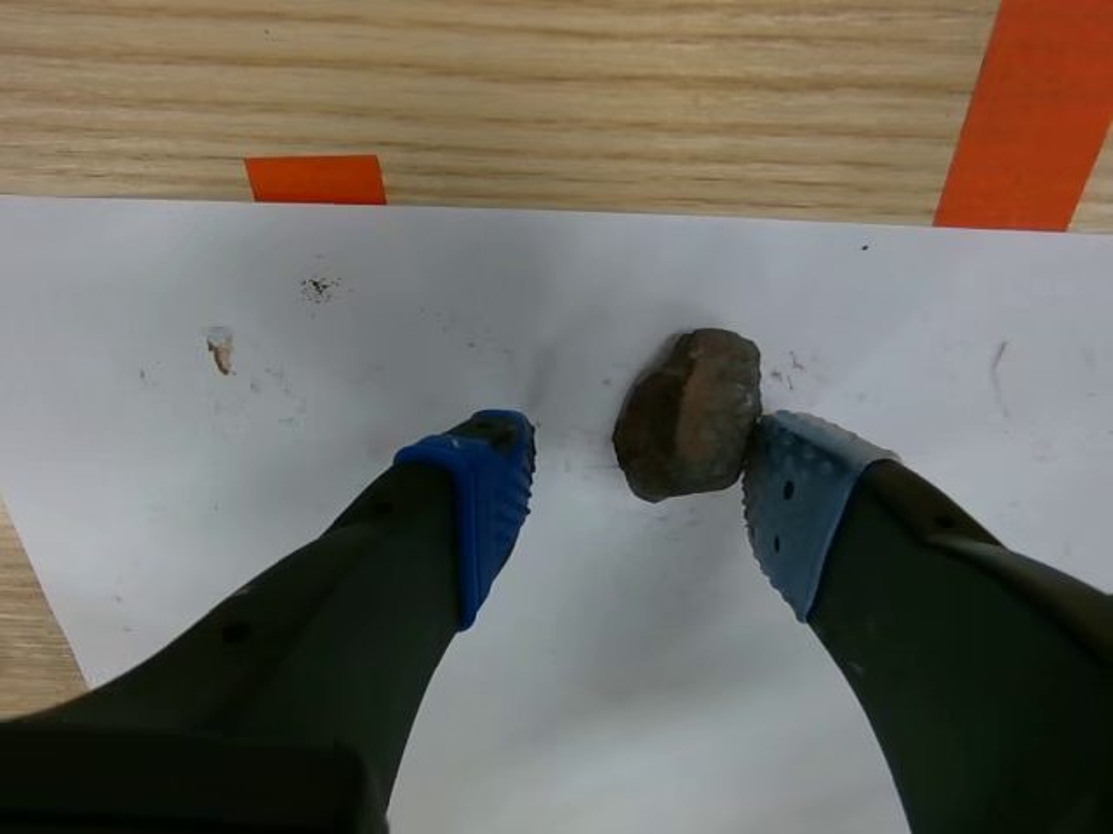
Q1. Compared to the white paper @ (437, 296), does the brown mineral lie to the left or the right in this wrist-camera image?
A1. right

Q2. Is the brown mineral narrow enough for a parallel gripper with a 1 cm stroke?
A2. no

